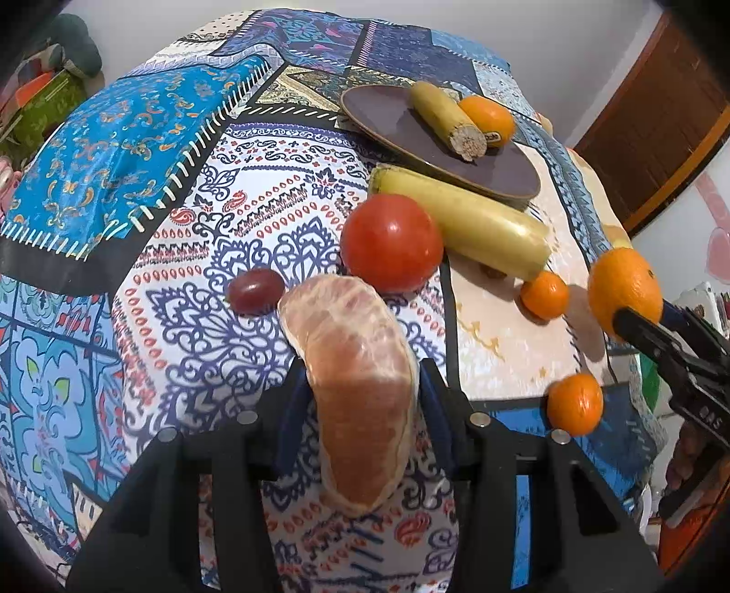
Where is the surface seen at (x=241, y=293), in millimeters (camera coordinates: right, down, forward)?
(-55, -1, 117)

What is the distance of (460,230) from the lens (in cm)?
13.8

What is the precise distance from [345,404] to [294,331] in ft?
0.129

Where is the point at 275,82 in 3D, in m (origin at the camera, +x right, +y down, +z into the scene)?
(-0.095, -0.222, 0.221)

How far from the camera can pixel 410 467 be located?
0.330ft

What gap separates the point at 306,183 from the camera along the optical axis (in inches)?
6.39

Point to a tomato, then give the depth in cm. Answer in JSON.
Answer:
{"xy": [392, 242], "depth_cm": 11.5}

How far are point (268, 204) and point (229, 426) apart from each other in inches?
4.90

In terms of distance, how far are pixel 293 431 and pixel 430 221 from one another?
10.6 cm

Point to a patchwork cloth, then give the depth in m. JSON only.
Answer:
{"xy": [136, 182], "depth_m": 0.132}

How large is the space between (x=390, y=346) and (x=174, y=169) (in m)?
0.166

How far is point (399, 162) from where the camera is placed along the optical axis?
18.2 centimetres

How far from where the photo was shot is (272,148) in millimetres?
169

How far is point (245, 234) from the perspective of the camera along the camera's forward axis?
0.142 meters

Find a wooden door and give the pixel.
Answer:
[661, 114]

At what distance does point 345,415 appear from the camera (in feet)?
0.299

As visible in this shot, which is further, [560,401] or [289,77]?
[289,77]

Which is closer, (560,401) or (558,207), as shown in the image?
(560,401)

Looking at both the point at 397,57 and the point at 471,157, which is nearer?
the point at 471,157

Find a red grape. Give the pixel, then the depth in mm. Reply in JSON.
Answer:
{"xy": [255, 289], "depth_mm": 119}

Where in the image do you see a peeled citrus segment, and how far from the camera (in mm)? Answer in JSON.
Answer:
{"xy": [355, 365], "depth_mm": 98}

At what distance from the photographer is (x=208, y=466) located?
60 millimetres
